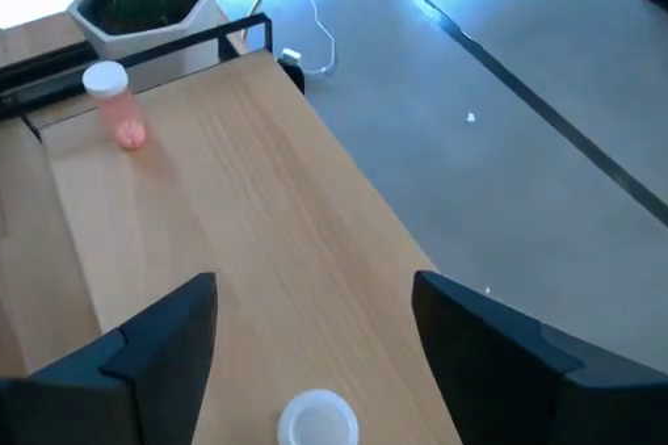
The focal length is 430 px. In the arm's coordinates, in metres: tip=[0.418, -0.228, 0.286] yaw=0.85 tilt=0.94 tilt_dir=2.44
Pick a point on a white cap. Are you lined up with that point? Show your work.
White cap: at (318, 423)
Where the gripper would land if lowered straight down: (305, 395)
Error right in the picture ≈ 0.003 m
Error up in the picture ≈ -0.021 m
Picture right, in the arm's axes = (cos(yaw), sin(yaw)) = (cos(0.85), sin(0.85)) = (0.660, 0.751)
Picture up, in the arm's axes = (-sin(yaw), cos(yaw)) = (-0.751, 0.660)
Move = error right × picture right + error up × picture up = 0.003 × (0.660, 0.751) + (-0.021) × (-0.751, 0.660) = (0.018, -0.012) m
Goal = tip + move = (0.418, -0.228) + (0.018, -0.012) = (0.436, -0.240) m
Length of the move = √(0.018² + (-0.012)²) = 0.022 m
Lined up (within 0.02 m)? 0.022 ≥ 0.02, so no
